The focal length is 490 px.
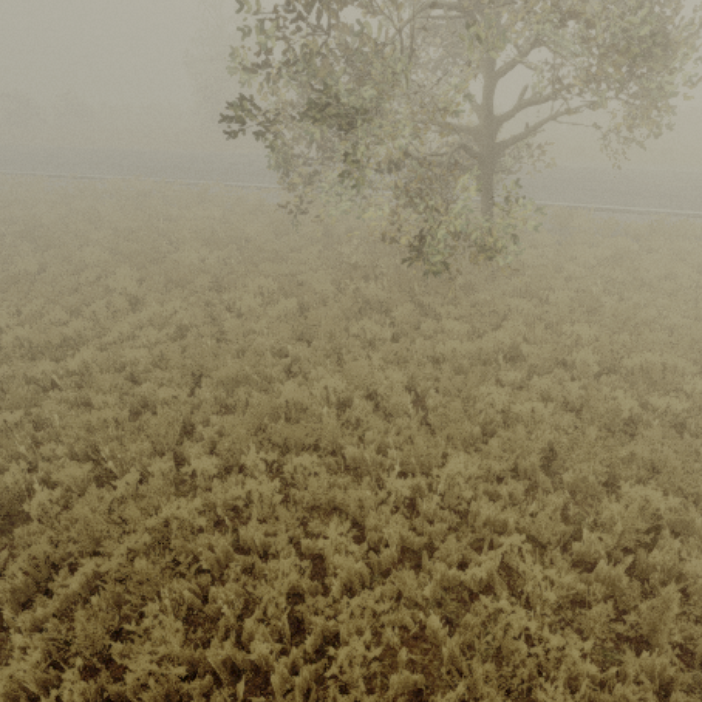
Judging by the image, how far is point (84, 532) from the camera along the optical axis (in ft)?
19.1

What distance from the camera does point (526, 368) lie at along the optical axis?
863cm

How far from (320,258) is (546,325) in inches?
249

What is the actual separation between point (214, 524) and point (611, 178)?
20.4 m

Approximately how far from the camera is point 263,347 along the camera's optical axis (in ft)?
31.9

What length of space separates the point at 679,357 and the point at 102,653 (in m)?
8.82

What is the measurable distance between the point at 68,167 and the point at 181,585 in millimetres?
27104

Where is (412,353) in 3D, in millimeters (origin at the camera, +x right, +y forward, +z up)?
(1140, 8989, -60)

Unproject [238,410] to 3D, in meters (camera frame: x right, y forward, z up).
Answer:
(-1.69, 7.73, -0.93)

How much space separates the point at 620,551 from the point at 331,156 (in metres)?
10.4

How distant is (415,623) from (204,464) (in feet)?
11.0

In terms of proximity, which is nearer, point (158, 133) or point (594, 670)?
point (594, 670)

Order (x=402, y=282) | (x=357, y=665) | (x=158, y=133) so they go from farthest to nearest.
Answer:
(x=158, y=133) > (x=402, y=282) > (x=357, y=665)

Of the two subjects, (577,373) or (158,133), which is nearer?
(577,373)

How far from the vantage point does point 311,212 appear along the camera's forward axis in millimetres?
16843

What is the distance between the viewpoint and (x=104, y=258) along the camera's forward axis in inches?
545

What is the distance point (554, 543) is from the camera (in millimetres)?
5502

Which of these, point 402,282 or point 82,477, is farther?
point 402,282

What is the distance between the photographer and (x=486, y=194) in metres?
12.2

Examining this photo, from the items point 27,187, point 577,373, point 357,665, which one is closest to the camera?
point 357,665

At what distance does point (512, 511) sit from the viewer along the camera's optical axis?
5642 mm

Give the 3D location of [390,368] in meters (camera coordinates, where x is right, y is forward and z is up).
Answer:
(0.66, 7.93, -0.30)
